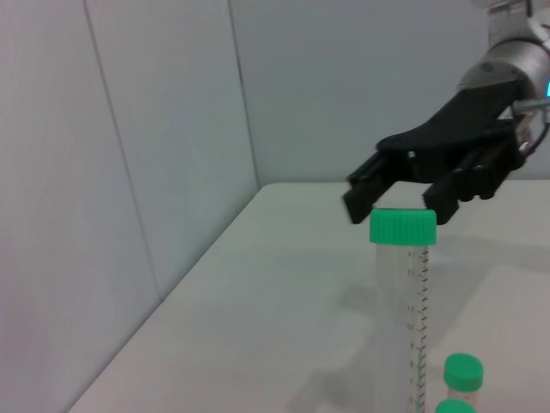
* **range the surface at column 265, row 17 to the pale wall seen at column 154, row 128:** 323 mm
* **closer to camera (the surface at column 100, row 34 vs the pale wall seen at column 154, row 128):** the surface at column 100, row 34
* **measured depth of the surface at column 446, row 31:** 771 mm
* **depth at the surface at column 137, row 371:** 513 mm
